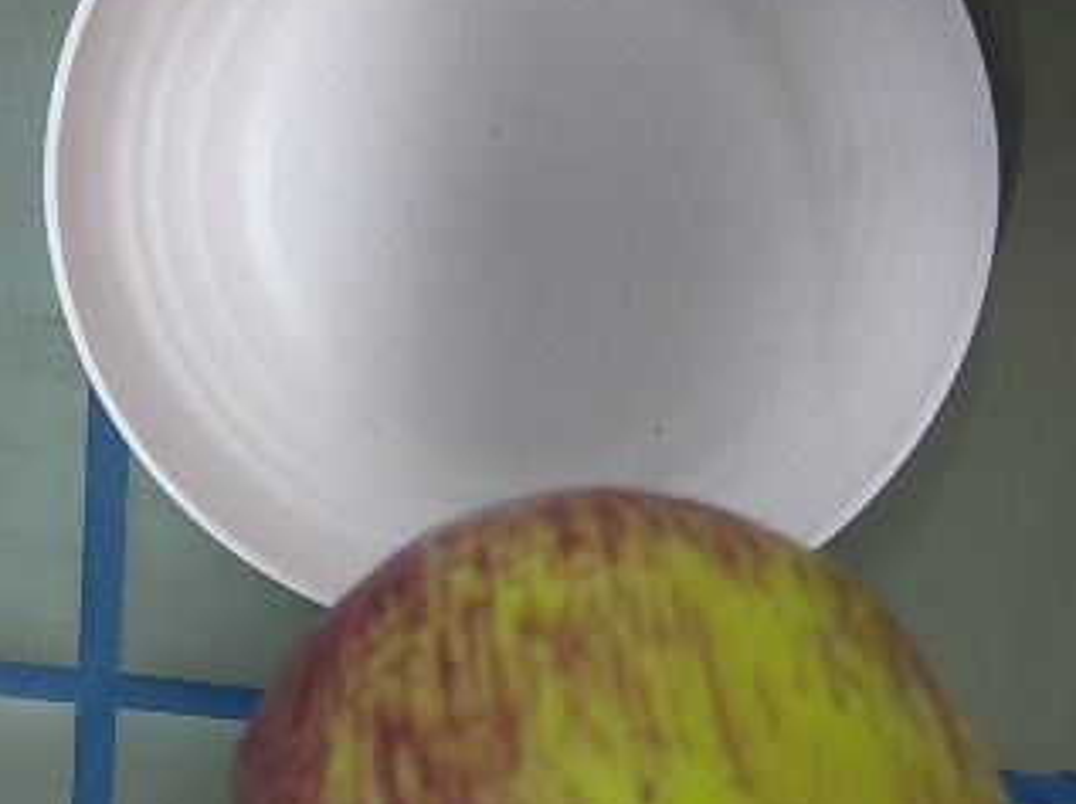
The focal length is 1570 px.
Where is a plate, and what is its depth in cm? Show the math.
Pixel: (524, 123)
Edges: (47, 197), (984, 86)
Span in pixels = √((984 - 47)² + (197 - 86)²) = 944 px
Real span ≈ 19.6 cm
Distance = focal length × real span / span in pixels = 1570 × 19.6 / 944 = 32.6 cm
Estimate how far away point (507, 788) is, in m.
0.119
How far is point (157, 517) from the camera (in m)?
0.381
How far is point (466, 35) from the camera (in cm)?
34.2
